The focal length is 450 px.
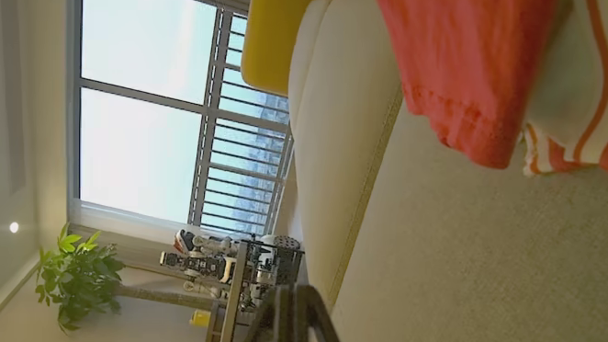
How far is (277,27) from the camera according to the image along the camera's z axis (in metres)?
2.88

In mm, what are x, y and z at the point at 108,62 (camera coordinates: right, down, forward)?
(-1683, -916, 4049)

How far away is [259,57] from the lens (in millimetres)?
2986

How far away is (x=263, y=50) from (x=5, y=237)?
105.24 inches

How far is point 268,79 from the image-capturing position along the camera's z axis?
3.04m

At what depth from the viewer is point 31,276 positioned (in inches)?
152.11

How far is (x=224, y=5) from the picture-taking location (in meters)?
3.77

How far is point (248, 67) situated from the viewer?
302.3 cm

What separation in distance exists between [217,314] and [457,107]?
3.39 metres

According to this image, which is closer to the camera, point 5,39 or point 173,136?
point 5,39

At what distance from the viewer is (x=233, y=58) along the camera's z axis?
13.318 feet

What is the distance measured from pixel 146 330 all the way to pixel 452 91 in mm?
3801

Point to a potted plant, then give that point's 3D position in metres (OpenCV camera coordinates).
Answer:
(79, 278), at (-1.814, 0.847, 3.475)

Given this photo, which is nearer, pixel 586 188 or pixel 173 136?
pixel 586 188

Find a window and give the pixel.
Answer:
(156, 104)

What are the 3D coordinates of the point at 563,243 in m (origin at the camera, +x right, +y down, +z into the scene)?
(0.101, 0.028, 0.176)

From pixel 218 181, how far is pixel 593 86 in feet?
14.22

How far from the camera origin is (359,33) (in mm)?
885
